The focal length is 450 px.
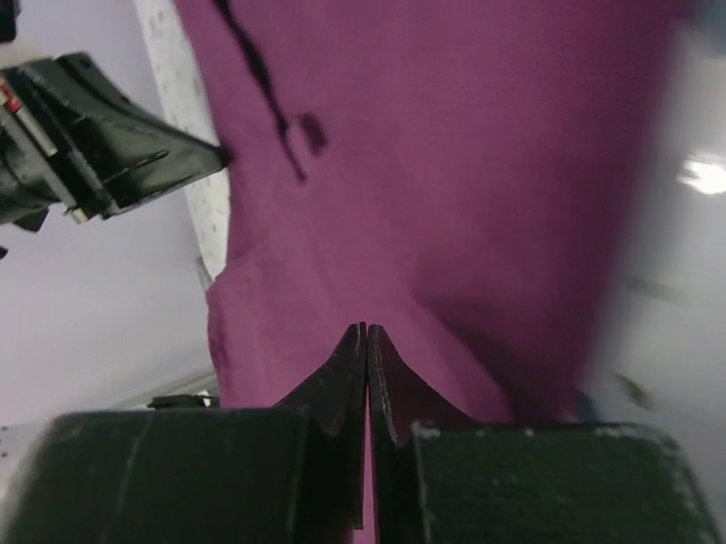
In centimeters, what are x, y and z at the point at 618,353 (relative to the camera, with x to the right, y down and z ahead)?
(5.5, 1.6, 9.8)

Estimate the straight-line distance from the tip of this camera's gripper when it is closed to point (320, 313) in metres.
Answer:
0.081

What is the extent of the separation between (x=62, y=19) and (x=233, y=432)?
64.4 cm

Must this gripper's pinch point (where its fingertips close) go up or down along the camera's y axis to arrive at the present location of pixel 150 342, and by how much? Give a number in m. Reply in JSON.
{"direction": "down", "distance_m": 0.105}

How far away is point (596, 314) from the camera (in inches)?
3.87

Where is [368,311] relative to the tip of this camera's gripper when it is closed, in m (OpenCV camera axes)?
(0.000, -0.005, 0.032)

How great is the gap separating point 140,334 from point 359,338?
2.718 ft

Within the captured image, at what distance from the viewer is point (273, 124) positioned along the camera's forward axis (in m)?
0.207

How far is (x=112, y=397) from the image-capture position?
2.903ft

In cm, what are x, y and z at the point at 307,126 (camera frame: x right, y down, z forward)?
(-2.5, -6.0, 17.4)

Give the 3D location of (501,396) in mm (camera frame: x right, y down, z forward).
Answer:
(38, 34, 129)

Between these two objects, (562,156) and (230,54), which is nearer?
(562,156)

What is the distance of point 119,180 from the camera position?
30.1cm

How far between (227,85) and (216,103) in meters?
0.030

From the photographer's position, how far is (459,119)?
4.13 inches

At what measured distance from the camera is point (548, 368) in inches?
4.46

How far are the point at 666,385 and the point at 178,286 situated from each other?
0.829 meters

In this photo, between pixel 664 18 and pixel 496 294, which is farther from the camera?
pixel 496 294

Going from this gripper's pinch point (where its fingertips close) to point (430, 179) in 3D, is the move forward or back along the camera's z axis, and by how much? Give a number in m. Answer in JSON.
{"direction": "back", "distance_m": 0.029}

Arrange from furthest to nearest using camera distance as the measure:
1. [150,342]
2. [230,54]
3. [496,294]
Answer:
[150,342] > [230,54] > [496,294]

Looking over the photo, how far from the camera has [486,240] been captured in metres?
0.113

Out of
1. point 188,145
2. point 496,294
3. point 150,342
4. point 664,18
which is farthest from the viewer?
point 150,342

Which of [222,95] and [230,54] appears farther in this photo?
[222,95]

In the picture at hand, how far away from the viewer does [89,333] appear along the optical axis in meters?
0.767

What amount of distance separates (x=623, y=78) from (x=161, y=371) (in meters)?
0.991

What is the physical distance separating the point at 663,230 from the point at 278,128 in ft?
0.551

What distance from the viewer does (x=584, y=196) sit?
0.089m
